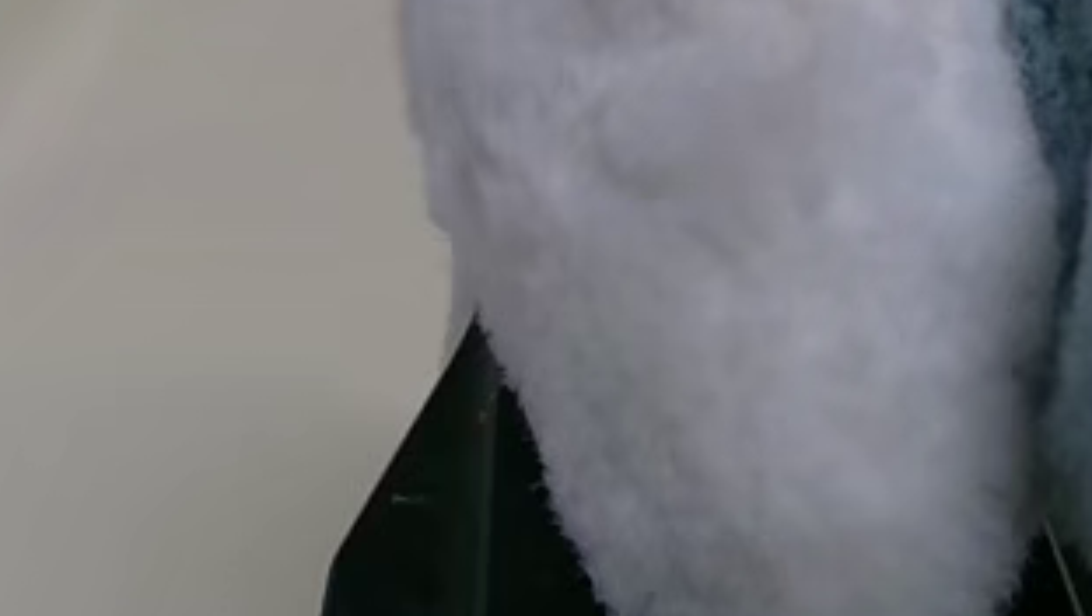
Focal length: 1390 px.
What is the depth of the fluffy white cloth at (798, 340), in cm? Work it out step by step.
True size ≈ 2.5 cm
Edge pixels: (501, 363), (1042, 322)
Apparent size = √((1042 − 501)² + (363 − 322)²) = 543 px
Depth = focal length × true size / apparent size = 1390 × 2.5 / 543 = 6.4 cm
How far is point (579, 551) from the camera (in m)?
0.06
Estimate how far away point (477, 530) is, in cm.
6.3
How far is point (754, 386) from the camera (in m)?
0.06
